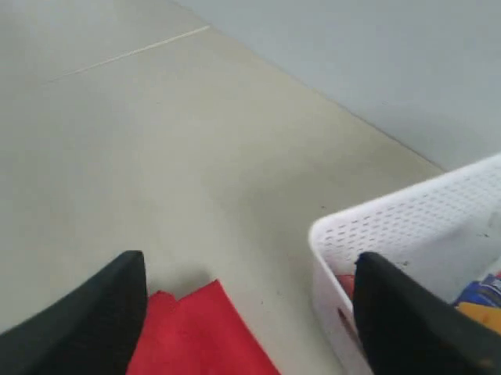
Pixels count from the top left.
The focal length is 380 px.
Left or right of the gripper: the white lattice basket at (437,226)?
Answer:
right
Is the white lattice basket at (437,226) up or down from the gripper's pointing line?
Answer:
down
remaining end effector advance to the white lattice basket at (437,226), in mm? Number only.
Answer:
179
